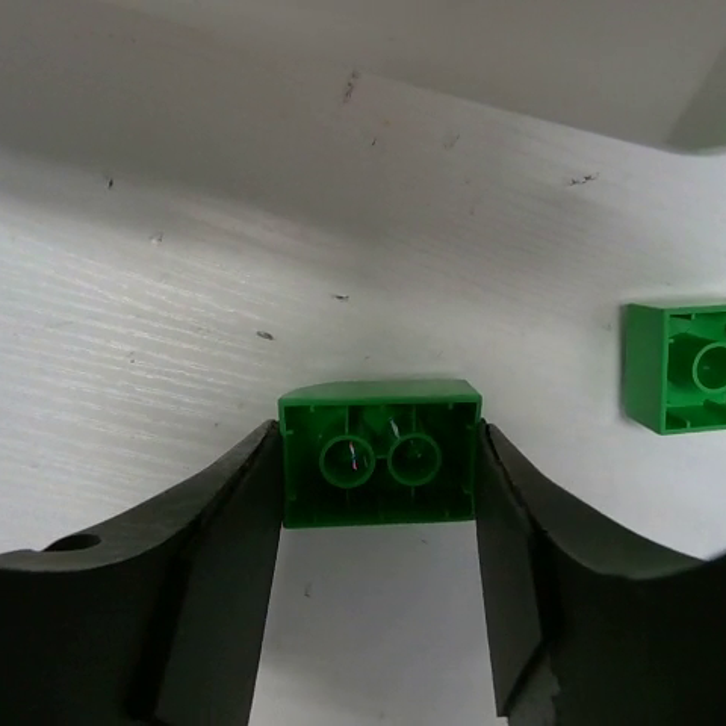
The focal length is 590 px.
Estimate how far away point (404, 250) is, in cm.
15.2
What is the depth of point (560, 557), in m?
0.069
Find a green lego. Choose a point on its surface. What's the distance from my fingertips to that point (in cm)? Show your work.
Where the fingertips would meet: pixel (382, 438), depth ~ 14.9 cm
Green lego: pixel (701, 366), depth ~ 15.1 cm
Forward = object depth - fingertip depth = 15.1 - 14.9 = 0.2 cm
Right of the fingertips ~ 8.2 cm
Down from the fingertips ~ -1.8 cm
Total distance = sqrt(forward**2 + right**2 + down**2) = sqrt(0.2**2 + 8.2**2 + (-1.8)**2) = 8.4 cm
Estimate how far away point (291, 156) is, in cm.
14.4
